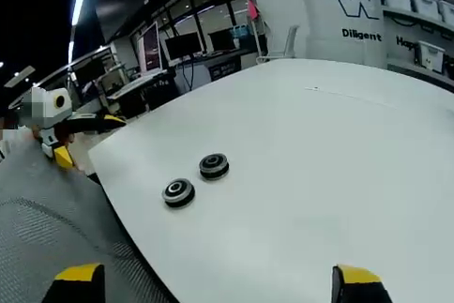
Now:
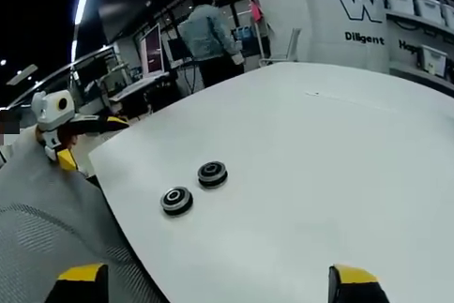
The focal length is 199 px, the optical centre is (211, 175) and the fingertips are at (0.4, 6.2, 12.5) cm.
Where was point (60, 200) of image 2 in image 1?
[59, 195]
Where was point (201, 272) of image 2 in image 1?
[204, 264]
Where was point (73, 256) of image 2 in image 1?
[73, 250]
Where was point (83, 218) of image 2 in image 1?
[82, 213]
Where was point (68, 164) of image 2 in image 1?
[64, 161]
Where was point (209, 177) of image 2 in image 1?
[211, 169]
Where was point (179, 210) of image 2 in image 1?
[181, 202]
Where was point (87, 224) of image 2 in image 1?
[87, 219]
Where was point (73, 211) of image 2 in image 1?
[73, 207]
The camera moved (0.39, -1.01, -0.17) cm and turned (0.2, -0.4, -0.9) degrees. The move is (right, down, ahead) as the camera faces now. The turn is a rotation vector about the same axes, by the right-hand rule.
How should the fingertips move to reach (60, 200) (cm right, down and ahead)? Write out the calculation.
Match in image 1: (59, 195)
Lens distortion: too large to triangulate
Estimated depth ≈ 22.7 cm
Right of the camera ≈ -22.1 cm
Down from the camera ≈ 3.7 cm
Offset = (right, down, depth) - fingertips = (-22.1, 3.7, 22.7) - (0.4, 6.2, 12.5) = (-22.5, -2.5, 10.2) cm
Is that point where the fingertips would close? no
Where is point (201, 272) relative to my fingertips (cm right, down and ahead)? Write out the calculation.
Match in image 1: (204, 264)
Lens distortion: small
With the camera's turn undone = (204, 264) rotated by (-0.2, 0.4, 0.9) degrees = (204, 265)
Shift in y = 265 - 272 = -7 px, too small to triangulate
Estimated depth ≈ 18.6 cm
Right of the camera ≈ -1.1 cm
Down from the camera ≈ 10.0 cm
Offset = (right, down, depth) - fingertips = (-1.1, 10.0, 18.6) - (0.4, 6.2, 12.5) = (-1.5, 3.8, 6.1) cm
Is that point where the fingertips would close? no
